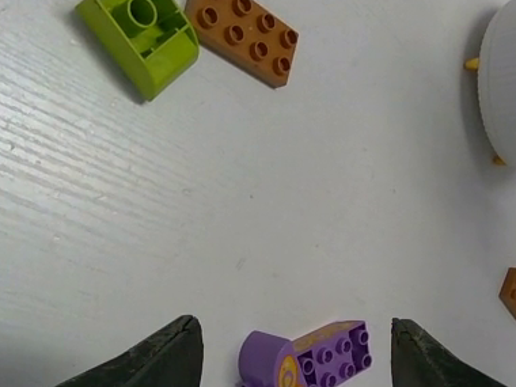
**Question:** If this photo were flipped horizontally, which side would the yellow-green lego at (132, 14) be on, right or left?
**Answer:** right

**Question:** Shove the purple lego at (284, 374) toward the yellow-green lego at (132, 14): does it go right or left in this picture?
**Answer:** left

